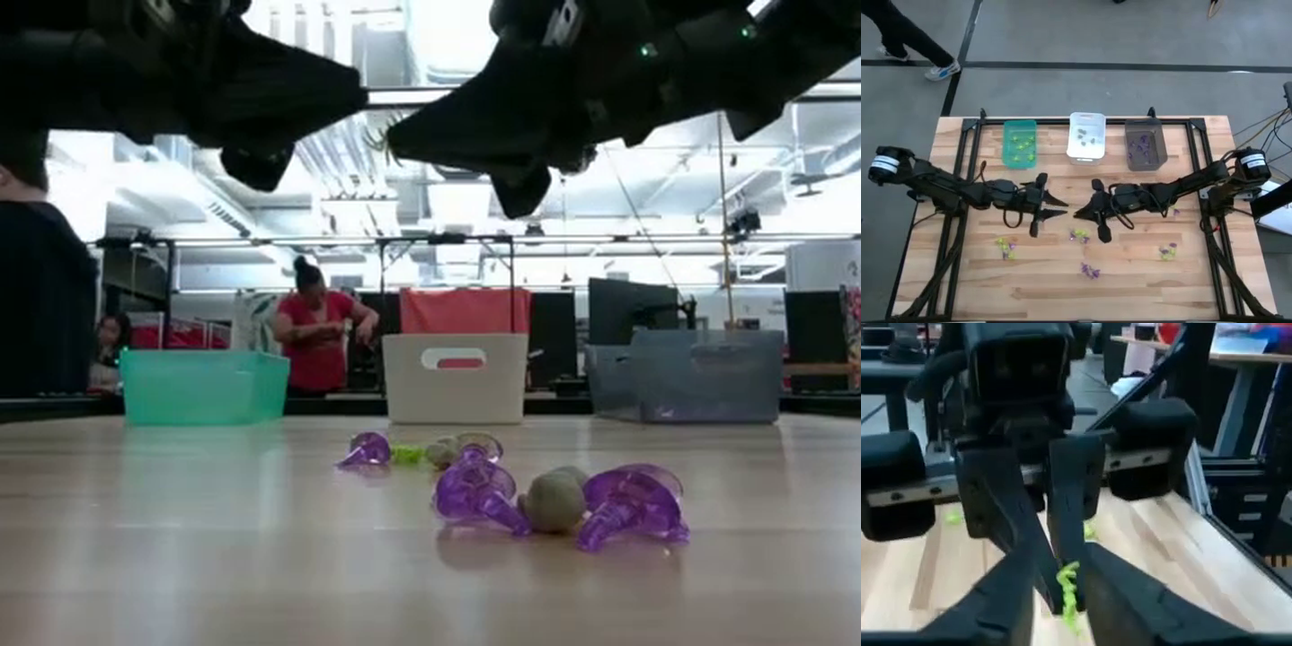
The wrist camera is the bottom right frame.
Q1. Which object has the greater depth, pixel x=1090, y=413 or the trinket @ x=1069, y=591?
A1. Pixel x=1090, y=413, by depth.

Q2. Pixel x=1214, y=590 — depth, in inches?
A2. The depth is 16 in.

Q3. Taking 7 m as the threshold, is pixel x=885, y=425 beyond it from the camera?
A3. No

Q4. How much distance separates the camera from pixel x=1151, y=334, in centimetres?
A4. It's 278 cm away.

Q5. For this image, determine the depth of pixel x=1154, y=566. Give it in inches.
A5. Approximately 17 in.

